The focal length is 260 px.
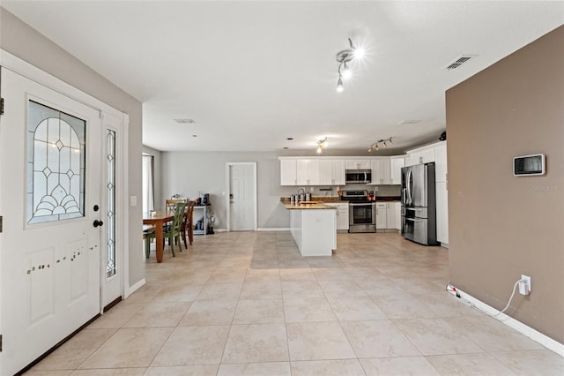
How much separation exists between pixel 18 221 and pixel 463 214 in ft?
12.8

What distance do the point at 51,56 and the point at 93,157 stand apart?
85 cm

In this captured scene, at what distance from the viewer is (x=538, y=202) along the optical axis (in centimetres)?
203

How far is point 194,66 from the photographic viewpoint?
243 centimetres

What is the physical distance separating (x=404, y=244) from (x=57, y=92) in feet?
19.9

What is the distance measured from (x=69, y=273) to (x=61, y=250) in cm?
22

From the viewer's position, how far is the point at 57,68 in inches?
81.1

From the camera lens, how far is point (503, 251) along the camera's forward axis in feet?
7.59

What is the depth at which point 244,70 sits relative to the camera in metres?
2.50

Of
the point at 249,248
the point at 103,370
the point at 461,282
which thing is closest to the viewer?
the point at 103,370

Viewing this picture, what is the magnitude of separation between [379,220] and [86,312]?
653cm

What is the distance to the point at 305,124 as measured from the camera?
454 centimetres

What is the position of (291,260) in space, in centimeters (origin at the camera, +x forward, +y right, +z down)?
(439, 16, 124)

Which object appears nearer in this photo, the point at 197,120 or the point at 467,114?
the point at 467,114

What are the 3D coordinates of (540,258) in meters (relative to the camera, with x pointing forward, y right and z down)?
(2.01, 2.03, 0.55)

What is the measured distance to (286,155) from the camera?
764cm

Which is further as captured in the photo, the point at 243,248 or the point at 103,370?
the point at 243,248

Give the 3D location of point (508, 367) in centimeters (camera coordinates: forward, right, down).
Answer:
(173, 153, 121)

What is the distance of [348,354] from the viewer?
188 cm

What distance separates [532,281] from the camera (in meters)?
2.06

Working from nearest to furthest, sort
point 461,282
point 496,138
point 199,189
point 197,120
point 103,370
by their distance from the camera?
point 103,370, point 496,138, point 461,282, point 197,120, point 199,189

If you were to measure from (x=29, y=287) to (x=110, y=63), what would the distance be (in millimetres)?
1924

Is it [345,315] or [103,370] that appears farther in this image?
[345,315]
